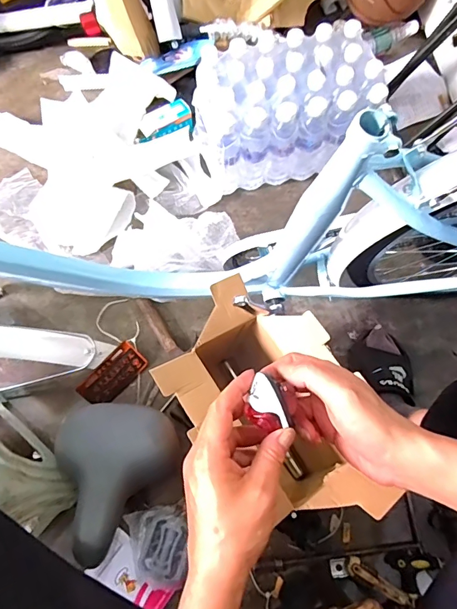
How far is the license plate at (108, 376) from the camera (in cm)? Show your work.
Edges: (87, 401), (138, 351)
True span ≈ 13.8 cm
Apparent span = √((138 - 87)² + (401 - 351)²) = 71 px
Focal length ≈ 420 px
Depth = focal length × true span / apparent span = 420 × 13.8 / 71 = 81.6 cm
